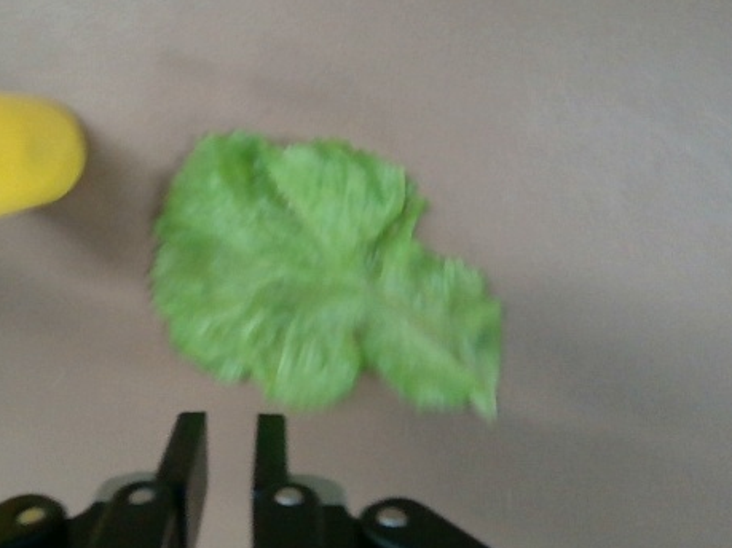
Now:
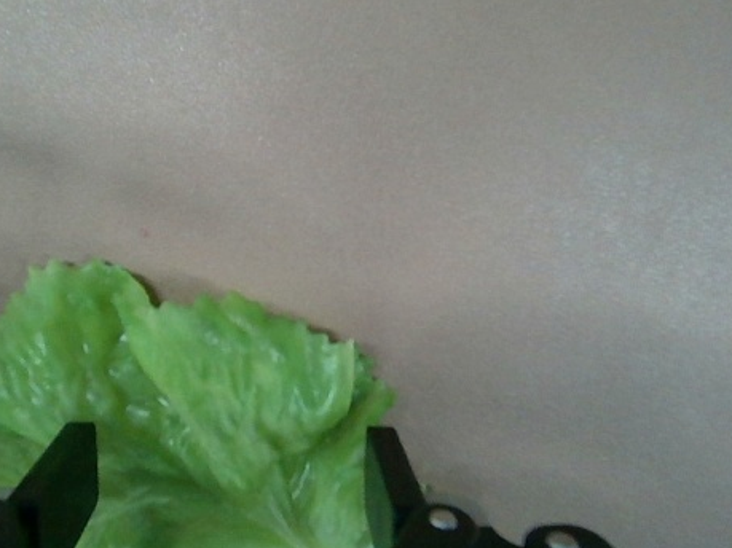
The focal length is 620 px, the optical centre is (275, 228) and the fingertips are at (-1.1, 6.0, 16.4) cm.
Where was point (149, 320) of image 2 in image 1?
[283, 157]
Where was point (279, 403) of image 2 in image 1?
[363, 202]
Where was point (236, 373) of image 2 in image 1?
[338, 182]
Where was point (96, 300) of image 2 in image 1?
[248, 150]
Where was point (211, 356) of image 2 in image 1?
[323, 172]
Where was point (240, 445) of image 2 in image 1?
[339, 230]
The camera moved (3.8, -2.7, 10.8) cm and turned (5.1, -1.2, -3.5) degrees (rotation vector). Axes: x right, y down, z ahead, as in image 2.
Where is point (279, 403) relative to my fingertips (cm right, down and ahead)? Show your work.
Same point in image 1: (363, 202)
Lens distortion: small
With the camera's turn undone = (363, 202) rotated by (-5.1, 1.2, 3.5) degrees = (376, 263)
Shift in y = 263 - 403 = -140 px
Pixels from centre = 263 - 228 = 35 px
Depth = (focal length × move down - pixels from centre × move ahead) / shift = (620 × (-2.7) - 35 × 10.8) / (-140) = (-1674 - 378) / (-140) = -2052 / (-140) = 14.7 cm
Right of the camera = (x - centre x) × depth / focal length = (279 - 275) × 14.7 / 620 = 0.1 cm
Down from the camera = (y - centre y) × depth / focal length = (403 - 228) × 14.7 / 620 = 4.1 cm
From the fingertips = (right, down, depth) - fingertips = (0.1, 4.1, 14.7) - (-1.1, 6.0, 16.4) = (1.2, -1.9, -1.7) cm
Between the fingers? no
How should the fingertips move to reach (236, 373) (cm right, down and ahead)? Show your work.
Same point in image 1: (338, 182)
Lens distortion: small
With the camera's turn undone = (338, 182) rotated by (-5.1, 1.2, 3.5) degrees = (352, 242)
Shift in y = 242 - 373 = -131 px
Pixels from centre = 242 - 228 = 14 px
Depth = (focal length × move down - pixels from centre × move ahead) / shift = (620 × (-2.7) - 14 × 10.8) / (-131) = (-1674 - 151.2) / (-131) = -1825.2 / (-131) = 13.9 cm
Right of the camera = (x - centre x) × depth / focal length = (236 - 275) × 13.9 / 620 = -0.9 cm
Down from the camera = (y - centre y) × depth / focal length = (373 - 228) × 13.9 / 620 = 3.3 cm
From the fingertips = (right, down, depth) - fingertips = (-0.9, 3.3, 13.9) - (-1.1, 6.0, 16.4) = (0.2, -2.7, -2.5) cm
Between the fingers? no
